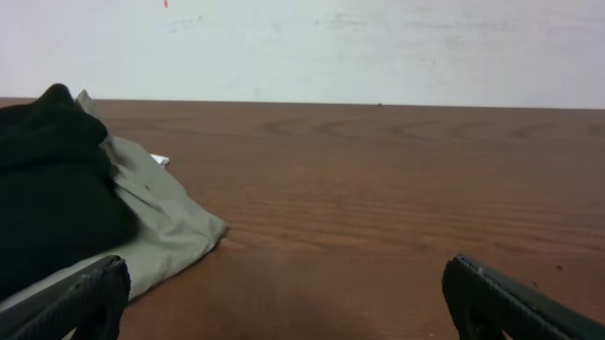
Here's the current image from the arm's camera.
In a straight line, how far is the black fabric at (42, 216) from the fingertips? In cm, please. A rough figure will do. Answer in JSON.
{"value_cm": 23}
